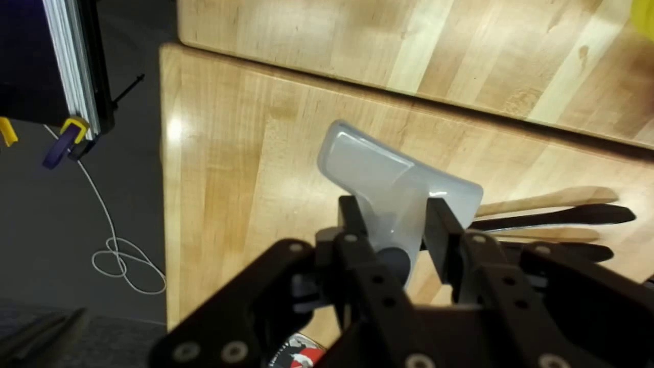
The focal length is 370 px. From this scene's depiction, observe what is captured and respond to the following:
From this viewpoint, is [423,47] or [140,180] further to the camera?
[140,180]

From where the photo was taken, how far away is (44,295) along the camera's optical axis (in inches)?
83.65

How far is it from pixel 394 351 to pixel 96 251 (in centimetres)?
215.7

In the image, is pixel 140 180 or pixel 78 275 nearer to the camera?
pixel 140 180

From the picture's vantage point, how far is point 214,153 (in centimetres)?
37.2

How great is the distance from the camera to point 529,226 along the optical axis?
0.40 meters

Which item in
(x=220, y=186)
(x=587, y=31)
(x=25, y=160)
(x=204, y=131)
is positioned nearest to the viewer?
(x=587, y=31)

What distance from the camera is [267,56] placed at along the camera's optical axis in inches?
12.19

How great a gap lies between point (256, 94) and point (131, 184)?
1.49 m

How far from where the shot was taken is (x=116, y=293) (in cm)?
208.9

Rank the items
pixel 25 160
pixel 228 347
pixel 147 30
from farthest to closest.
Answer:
pixel 25 160, pixel 147 30, pixel 228 347

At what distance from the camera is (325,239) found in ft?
0.45

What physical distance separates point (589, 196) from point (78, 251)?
213.9 cm

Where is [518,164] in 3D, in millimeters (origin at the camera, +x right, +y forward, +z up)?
(183, 361, 19)

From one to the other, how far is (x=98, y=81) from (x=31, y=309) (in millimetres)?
2388

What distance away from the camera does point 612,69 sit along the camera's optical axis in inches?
11.86

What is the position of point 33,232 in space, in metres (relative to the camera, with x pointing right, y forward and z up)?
(-1.408, 1.799, -0.232)

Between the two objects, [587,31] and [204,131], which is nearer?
[587,31]

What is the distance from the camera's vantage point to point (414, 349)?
72mm

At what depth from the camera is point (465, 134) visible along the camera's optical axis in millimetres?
343

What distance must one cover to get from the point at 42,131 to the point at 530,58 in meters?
1.70

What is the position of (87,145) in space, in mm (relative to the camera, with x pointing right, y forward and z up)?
(-386, 602, 62)

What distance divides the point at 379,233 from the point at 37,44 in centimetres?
55.3
